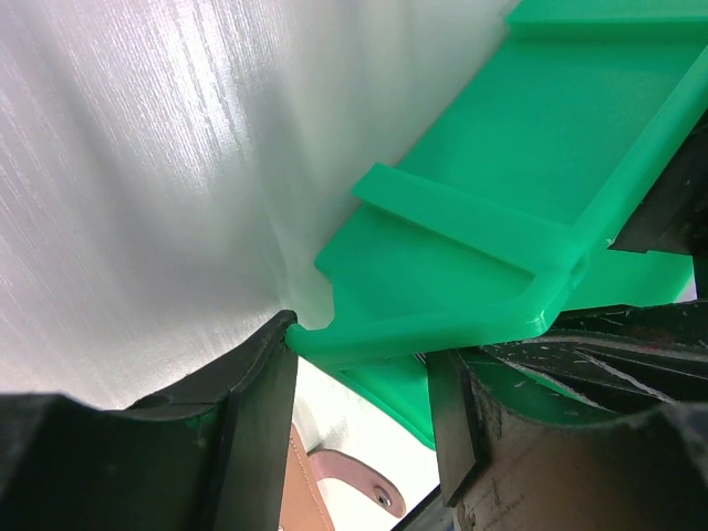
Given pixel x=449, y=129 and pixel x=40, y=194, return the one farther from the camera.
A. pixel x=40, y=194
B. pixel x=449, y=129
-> B. pixel x=449, y=129
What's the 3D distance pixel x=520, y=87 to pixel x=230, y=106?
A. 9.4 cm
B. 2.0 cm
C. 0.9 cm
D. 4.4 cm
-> A. 9.4 cm
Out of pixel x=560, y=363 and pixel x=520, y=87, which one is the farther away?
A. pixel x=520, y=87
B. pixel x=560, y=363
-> A. pixel x=520, y=87
